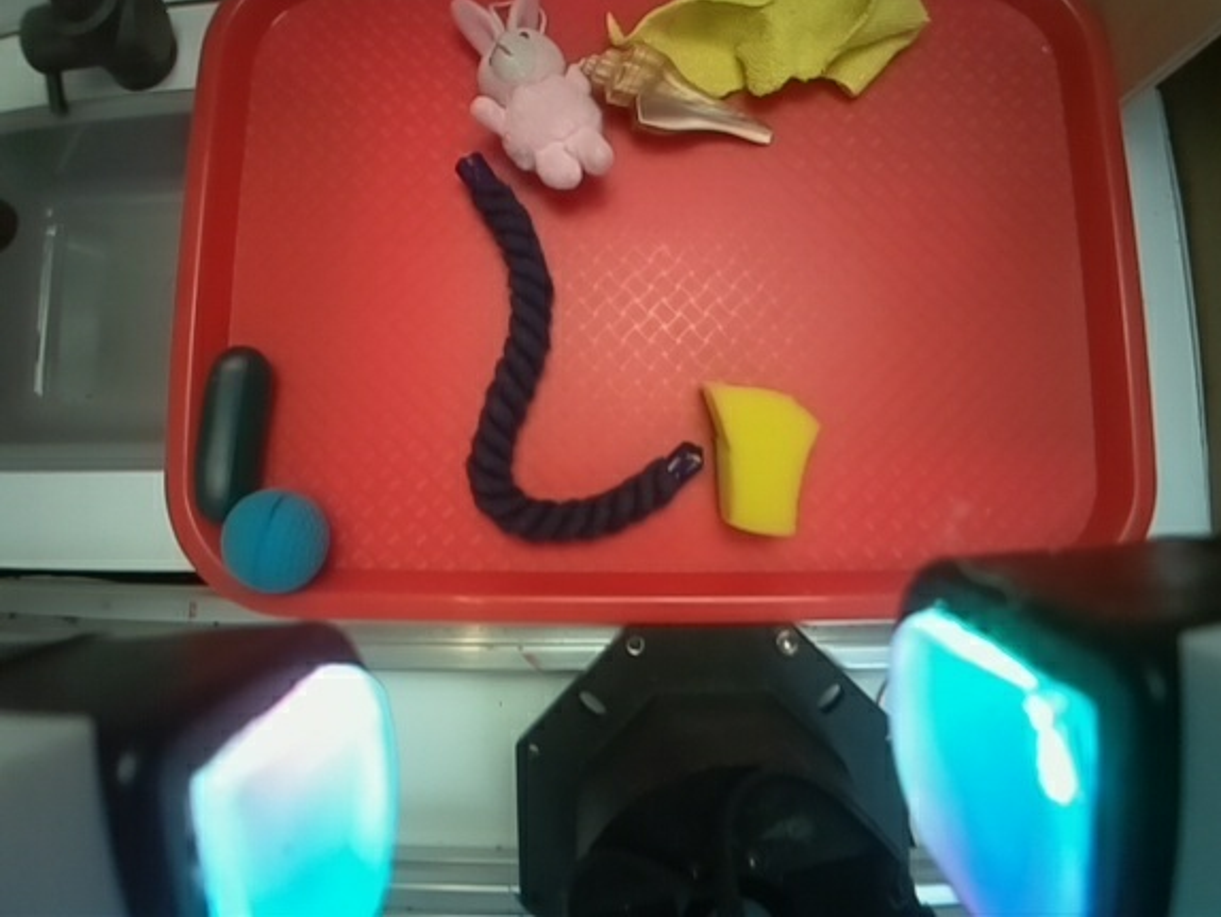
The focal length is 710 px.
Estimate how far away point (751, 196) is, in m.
0.299
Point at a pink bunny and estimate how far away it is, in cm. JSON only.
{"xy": [537, 98], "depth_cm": 27.0}
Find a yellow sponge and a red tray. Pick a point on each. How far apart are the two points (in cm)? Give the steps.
Yellow sponge: pixel (760, 458), depth ≈ 27.8 cm
Red tray: pixel (915, 258), depth ≈ 29.9 cm
Difference across the image ≈ 11.0 cm
Depth difference = 29.9 - 27.8 = 2.1 cm
Distance = sqrt(difference across the image^2 + depth difference^2) = sqrt(11.0^2 + 2.1^2) = 11.2 cm
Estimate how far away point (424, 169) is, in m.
0.296
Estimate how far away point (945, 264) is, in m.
0.299
